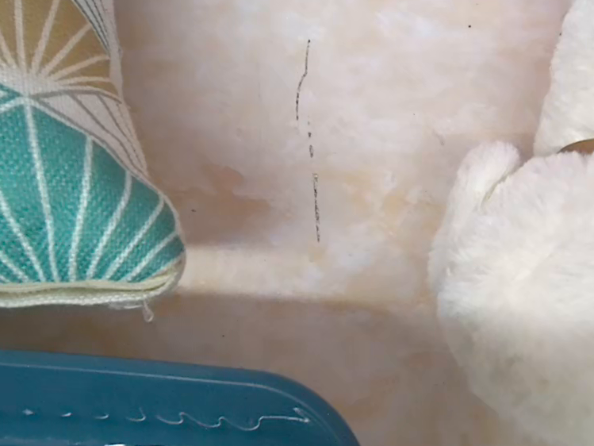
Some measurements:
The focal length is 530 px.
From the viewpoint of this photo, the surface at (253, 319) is 0.278 m away.
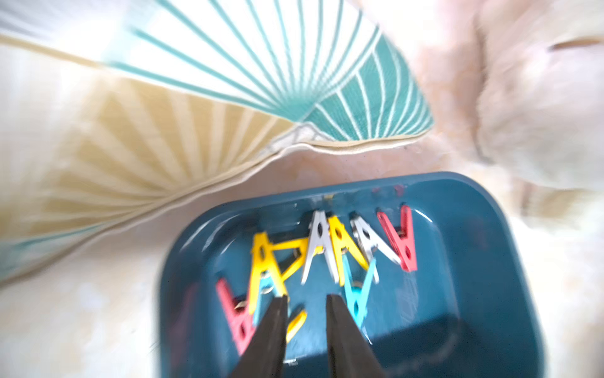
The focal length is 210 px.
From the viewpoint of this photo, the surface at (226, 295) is 0.175 m away.
